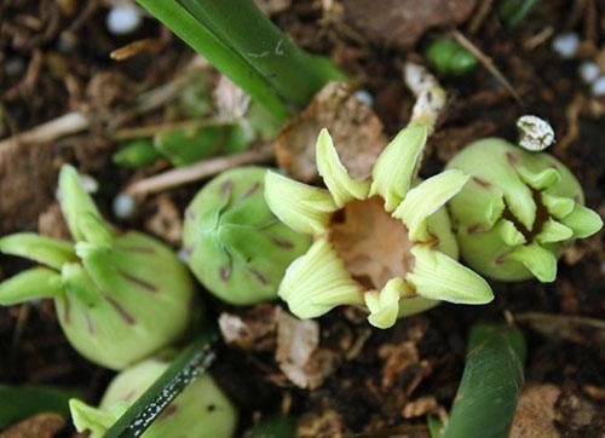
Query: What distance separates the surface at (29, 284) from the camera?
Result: 14.4 cm
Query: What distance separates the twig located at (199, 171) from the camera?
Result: 16.2 cm
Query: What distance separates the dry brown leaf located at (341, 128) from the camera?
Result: 15.4 cm
